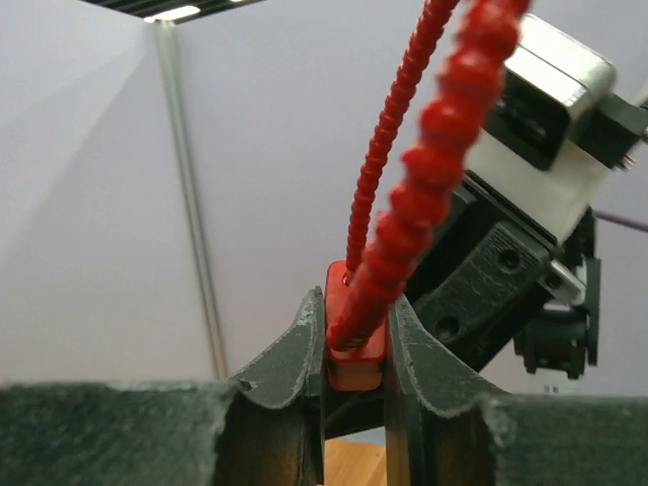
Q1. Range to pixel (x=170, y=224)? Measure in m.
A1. 1.03

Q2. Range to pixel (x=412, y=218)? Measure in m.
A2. 0.08

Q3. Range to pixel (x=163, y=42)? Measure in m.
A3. 0.98

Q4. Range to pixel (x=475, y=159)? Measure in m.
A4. 0.17

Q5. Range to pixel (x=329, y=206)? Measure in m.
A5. 0.92

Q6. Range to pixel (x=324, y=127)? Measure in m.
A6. 0.88

